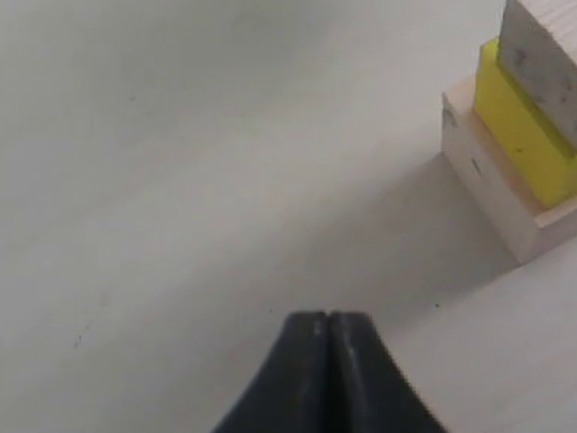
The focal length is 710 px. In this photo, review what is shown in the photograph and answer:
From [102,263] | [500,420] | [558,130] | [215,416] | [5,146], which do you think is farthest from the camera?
[5,146]

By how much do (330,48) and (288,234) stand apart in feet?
0.410

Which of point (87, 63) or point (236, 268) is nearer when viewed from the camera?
point (236, 268)

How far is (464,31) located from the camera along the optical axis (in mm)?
437

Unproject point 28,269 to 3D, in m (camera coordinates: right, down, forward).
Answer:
(-0.156, 0.031, 0.446)

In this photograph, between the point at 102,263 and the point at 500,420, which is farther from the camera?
the point at 102,263

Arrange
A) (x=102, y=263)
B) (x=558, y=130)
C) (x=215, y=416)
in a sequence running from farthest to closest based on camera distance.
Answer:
1. (x=102, y=263)
2. (x=215, y=416)
3. (x=558, y=130)

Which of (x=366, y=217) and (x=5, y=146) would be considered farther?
(x=5, y=146)

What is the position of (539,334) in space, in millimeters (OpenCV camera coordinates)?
(132, 62, 376)

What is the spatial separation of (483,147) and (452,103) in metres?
0.027

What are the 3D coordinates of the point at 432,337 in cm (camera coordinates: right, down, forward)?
(7.8, 6.5, 38.7)

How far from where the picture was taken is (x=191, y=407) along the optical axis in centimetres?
40.2

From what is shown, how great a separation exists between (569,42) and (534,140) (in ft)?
0.206

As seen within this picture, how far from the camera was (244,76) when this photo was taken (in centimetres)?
45.8

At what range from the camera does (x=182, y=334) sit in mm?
415

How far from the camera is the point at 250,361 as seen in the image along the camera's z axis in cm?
40.3

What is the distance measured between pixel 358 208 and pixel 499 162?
0.109 metres

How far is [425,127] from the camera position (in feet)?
1.389

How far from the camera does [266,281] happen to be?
1.359ft

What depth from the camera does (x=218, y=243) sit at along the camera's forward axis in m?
0.427

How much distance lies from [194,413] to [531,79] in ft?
0.837

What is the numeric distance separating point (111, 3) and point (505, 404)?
0.360 meters

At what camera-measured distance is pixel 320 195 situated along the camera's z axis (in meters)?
0.424
